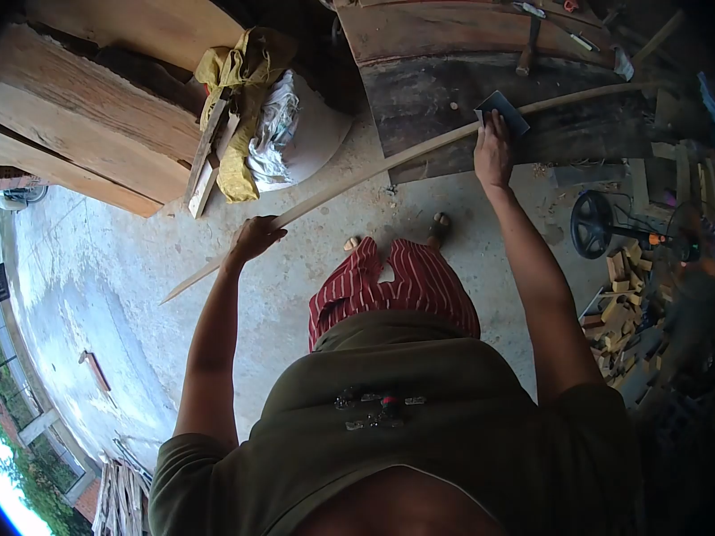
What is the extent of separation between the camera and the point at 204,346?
0.331 metres

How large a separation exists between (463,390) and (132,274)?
203.1cm

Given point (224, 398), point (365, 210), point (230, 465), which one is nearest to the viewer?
point (230, 465)

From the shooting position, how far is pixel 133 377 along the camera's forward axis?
1.593 meters

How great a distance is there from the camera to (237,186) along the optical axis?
2.884 ft

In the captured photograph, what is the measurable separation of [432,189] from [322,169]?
0.518 m

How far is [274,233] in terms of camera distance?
0.525 m

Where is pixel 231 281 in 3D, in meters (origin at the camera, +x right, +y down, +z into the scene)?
(-0.211, 0.022, 0.428)

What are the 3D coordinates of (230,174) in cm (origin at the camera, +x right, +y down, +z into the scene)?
(-42.9, -31.9, 82.5)

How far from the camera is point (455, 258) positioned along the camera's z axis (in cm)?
124.9

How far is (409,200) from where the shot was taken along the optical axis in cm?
122.6

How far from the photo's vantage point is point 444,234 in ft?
4.011

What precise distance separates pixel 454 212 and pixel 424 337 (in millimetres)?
1011

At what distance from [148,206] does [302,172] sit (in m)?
1.050

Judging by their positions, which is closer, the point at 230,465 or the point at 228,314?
the point at 230,465

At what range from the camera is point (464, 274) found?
50.04 inches

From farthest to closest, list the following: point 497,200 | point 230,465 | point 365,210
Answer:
point 365,210
point 497,200
point 230,465

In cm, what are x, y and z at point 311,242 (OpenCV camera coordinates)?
(-21.9, -12.1, 130.7)

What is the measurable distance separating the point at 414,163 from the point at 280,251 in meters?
0.951

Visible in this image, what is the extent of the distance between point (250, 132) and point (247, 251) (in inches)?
20.05

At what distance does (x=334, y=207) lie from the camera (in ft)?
4.127

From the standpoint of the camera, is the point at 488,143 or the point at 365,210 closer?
the point at 488,143
